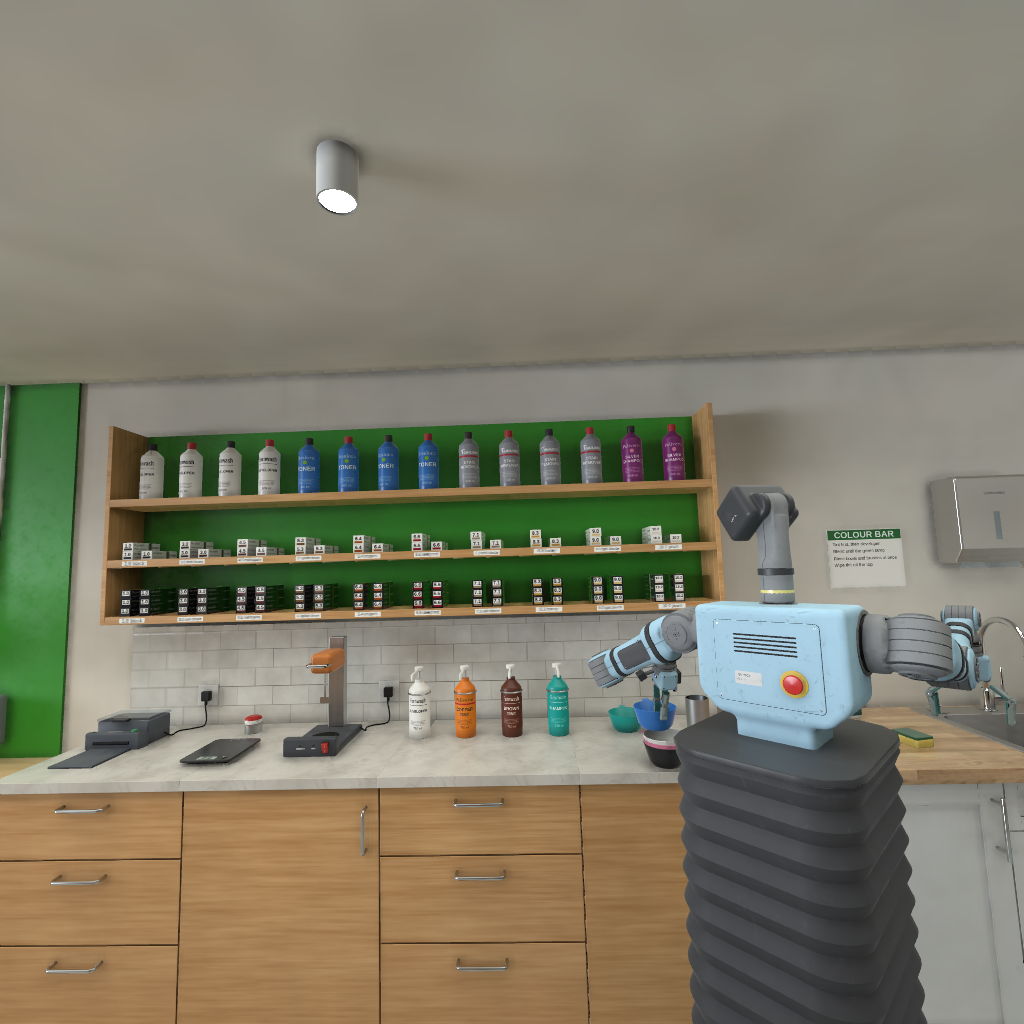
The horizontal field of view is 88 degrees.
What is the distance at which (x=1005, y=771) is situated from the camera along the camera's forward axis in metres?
1.46

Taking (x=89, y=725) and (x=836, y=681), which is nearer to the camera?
(x=836, y=681)

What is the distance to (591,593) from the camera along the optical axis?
2028mm

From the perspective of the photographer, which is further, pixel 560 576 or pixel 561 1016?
pixel 560 576

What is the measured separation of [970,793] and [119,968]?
252.7 cm

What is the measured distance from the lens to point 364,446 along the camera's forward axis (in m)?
2.25

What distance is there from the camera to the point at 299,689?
84.62 inches

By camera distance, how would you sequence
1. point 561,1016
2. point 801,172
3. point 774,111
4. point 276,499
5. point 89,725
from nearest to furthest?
point 774,111 → point 801,172 → point 561,1016 → point 276,499 → point 89,725

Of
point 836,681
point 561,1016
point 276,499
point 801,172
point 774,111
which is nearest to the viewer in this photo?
point 836,681

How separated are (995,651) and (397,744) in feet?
7.76

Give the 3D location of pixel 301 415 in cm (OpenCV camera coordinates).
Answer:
(-92.2, -42.3, 229.1)

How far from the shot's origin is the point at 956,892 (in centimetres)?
147.6

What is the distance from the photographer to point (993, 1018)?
1.44 m

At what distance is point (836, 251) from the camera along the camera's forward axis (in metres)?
1.50

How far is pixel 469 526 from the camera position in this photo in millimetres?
2203

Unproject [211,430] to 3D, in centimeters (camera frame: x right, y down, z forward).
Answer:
(-132.0, -35.8, 229.8)

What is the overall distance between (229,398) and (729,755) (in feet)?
7.67

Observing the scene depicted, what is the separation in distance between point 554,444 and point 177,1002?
2134mm

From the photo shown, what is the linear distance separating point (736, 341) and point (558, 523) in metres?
1.02

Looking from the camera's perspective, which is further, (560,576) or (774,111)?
(560,576)

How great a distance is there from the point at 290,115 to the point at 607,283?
0.96 m

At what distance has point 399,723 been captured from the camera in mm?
2087

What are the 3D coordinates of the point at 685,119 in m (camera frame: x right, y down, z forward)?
(0.343, -0.775, 1.033)
